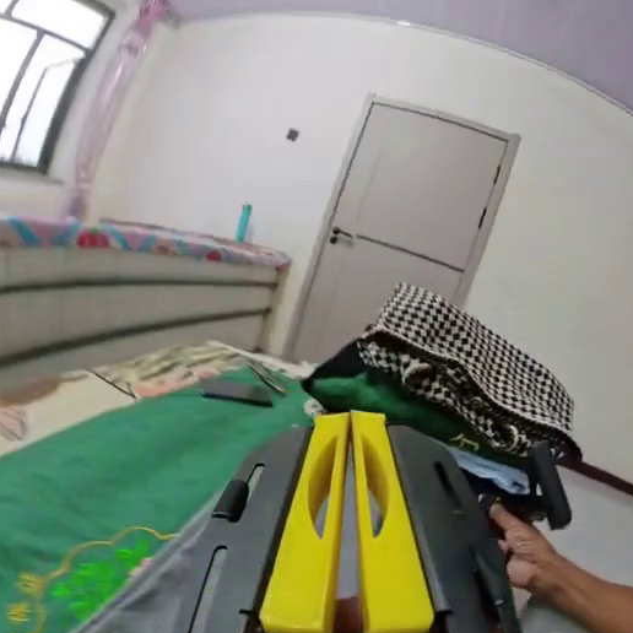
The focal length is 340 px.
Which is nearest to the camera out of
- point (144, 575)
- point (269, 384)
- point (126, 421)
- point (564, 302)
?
point (144, 575)

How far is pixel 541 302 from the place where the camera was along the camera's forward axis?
103.88 inches

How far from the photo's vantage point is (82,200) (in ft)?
11.27

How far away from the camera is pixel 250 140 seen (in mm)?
3425

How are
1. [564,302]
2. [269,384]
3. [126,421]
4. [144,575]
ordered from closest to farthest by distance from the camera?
1. [144,575]
2. [126,421]
3. [269,384]
4. [564,302]

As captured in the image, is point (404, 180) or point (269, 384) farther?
point (404, 180)

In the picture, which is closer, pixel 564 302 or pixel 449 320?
pixel 449 320

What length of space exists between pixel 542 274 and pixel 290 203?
92.58 inches

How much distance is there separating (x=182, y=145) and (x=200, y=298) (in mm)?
2352

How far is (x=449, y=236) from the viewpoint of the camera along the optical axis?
2.92 metres

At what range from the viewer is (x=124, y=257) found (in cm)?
154.9

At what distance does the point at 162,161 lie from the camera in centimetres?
364.5

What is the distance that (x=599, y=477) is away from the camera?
240.0 centimetres

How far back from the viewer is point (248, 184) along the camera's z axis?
341.7 cm

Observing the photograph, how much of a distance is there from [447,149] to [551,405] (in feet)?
9.47

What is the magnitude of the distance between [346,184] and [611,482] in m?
3.88

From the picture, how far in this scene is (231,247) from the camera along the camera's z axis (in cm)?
259.5

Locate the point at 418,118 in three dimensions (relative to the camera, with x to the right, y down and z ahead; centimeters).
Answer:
(87.5, -191.2, 299.7)

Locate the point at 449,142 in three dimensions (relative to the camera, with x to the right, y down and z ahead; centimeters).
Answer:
(113.1, -164.9, 291.6)

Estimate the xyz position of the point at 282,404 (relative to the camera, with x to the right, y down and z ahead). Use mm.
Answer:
(-104, 258, 1017)

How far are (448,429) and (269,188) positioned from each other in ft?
10.40

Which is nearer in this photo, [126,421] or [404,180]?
[126,421]

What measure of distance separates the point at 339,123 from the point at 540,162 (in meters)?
1.85
